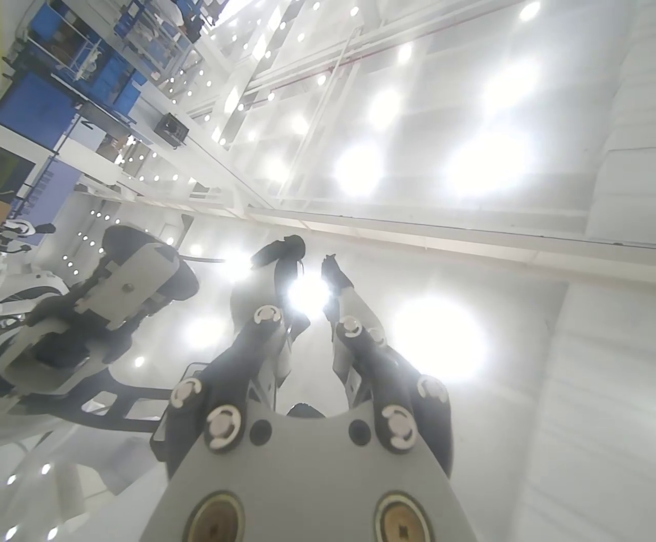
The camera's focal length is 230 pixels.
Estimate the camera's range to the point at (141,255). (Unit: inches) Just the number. 6.4
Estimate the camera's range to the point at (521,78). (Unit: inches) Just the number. 100.1
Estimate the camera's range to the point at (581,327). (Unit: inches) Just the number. 62.0
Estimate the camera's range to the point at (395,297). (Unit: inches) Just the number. 102.4
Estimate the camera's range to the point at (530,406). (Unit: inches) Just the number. 66.4
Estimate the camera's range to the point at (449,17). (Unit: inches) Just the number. 144.2
